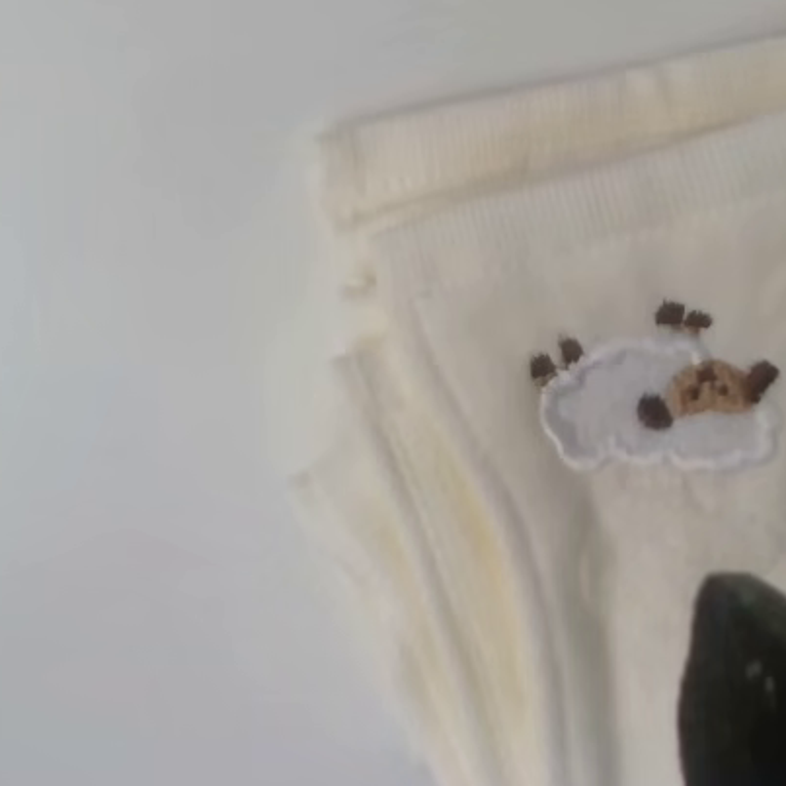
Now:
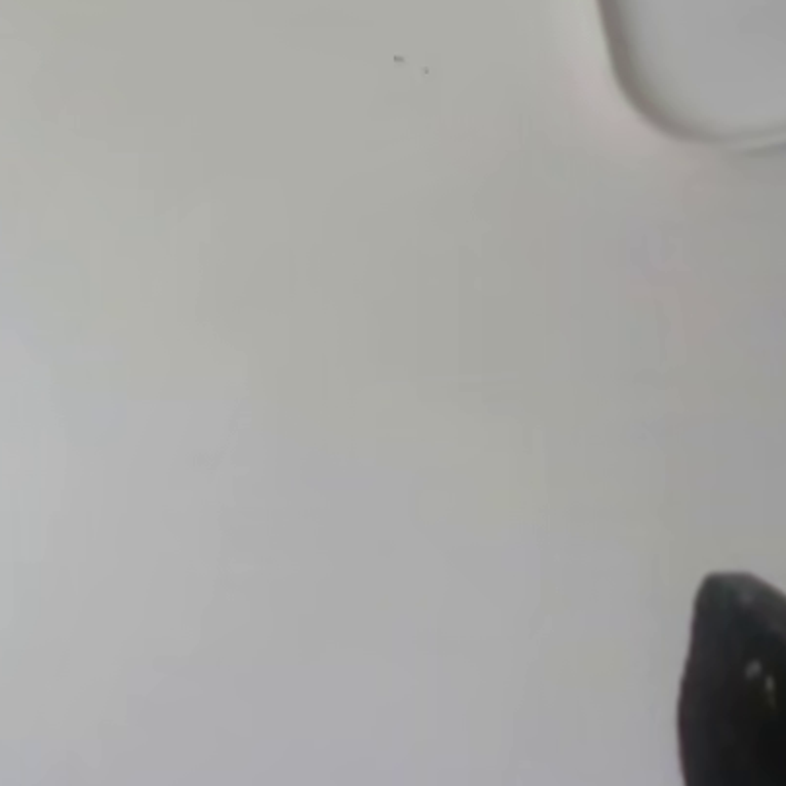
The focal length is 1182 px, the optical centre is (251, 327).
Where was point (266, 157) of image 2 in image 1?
[221, 29]
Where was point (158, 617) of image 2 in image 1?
[73, 681]
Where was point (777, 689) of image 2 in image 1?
on the gripper
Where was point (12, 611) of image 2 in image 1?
out of view
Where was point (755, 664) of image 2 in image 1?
on the gripper
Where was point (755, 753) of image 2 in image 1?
on the gripper
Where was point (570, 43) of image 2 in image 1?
out of view
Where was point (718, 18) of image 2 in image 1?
out of view
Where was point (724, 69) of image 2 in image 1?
out of view
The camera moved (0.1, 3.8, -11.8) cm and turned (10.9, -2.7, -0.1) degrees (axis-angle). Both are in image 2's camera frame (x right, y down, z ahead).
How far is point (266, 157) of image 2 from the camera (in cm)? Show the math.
Same point in image 1: (221, 29)
Lens distortion: small
Corrected for the turn = (221, 29) rotated by (-10.9, 2.7, 0.1) degrees = (277, 260)
Shift in y = 260 - 157 = 103 px
Pixels from centre = 260 - 327 = -67 px
Depth = (focal length * move down - pixels from centre * move ahead) / shift = (1182 * 3.8 - (-67) * (-11.8)) / 103 = (4491.6 - 790.6) / 103 = 3701 / 103 = 35.9 cm
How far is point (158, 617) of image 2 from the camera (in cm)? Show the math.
Same point in image 1: (73, 681)
Lens distortion: small
Corrected for the turn = (73, 681) rotated by (-10.9, 2.7, 0.1) degrees = (117, 941)
Shift in y = 941 - 617 = 324 px
Pixels from centre = 941 - 327 = 614 px
Depth = (focal length * move down - pixels from centre * move ahead) / shift = (1182 * 3.8 - 614 * (-11.8)) / 324 = (4491.6 - (-7245.2)) / 324 = 11736.8 / 324 = 36.2 cm
